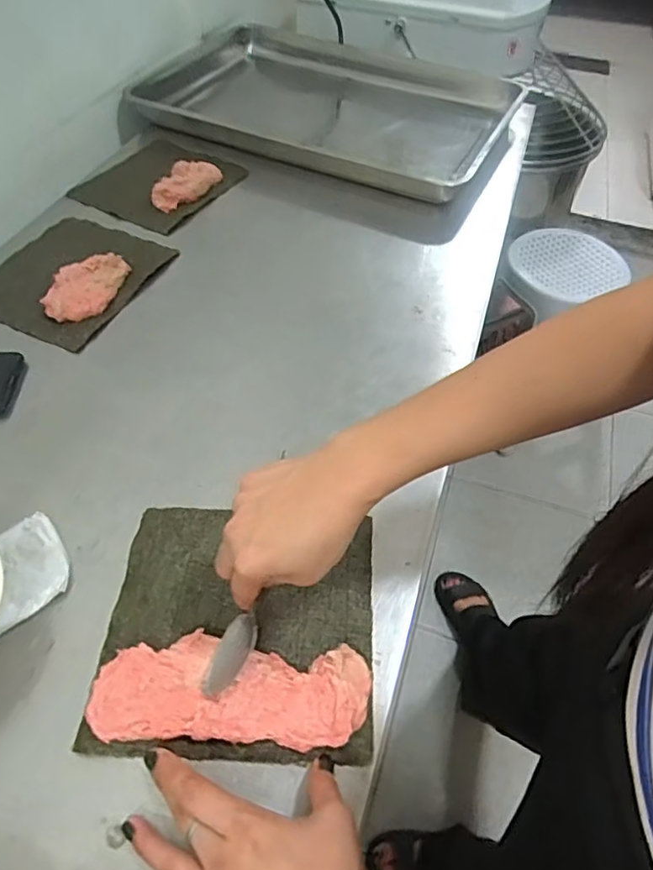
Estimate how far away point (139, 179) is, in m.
0.799
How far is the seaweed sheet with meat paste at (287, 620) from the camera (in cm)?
41.7
